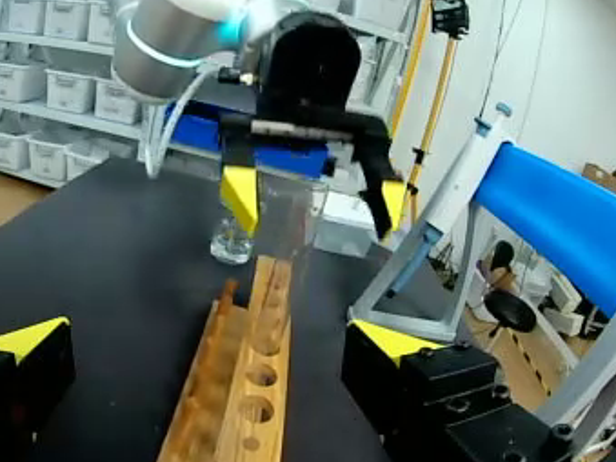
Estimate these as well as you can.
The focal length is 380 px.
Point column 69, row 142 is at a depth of 196.0 cm.
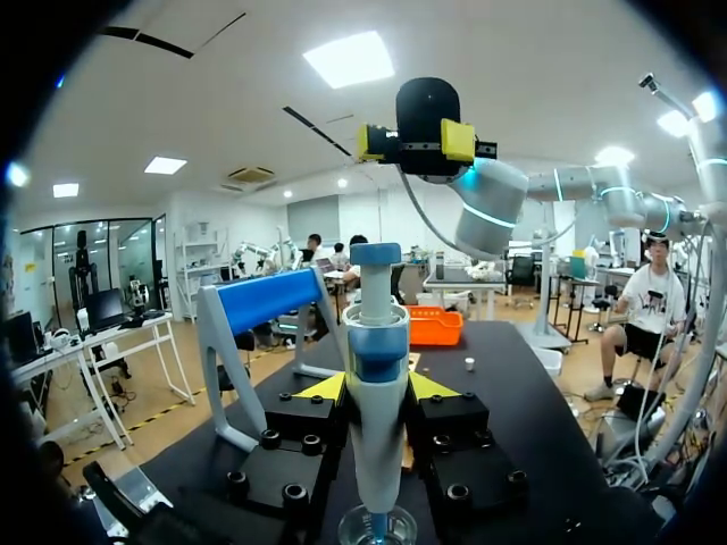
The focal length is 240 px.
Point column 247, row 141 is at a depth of 239.8 cm.
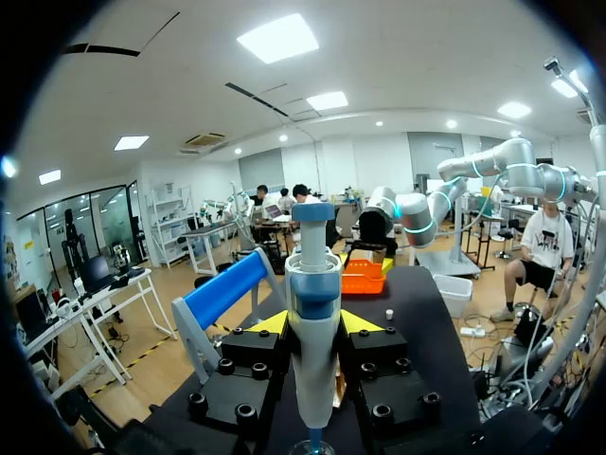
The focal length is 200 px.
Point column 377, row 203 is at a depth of 57.5 cm.
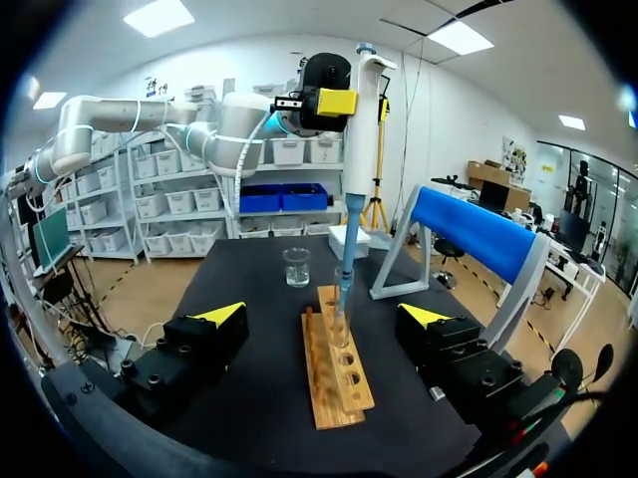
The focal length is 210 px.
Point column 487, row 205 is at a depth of 158.5 cm.
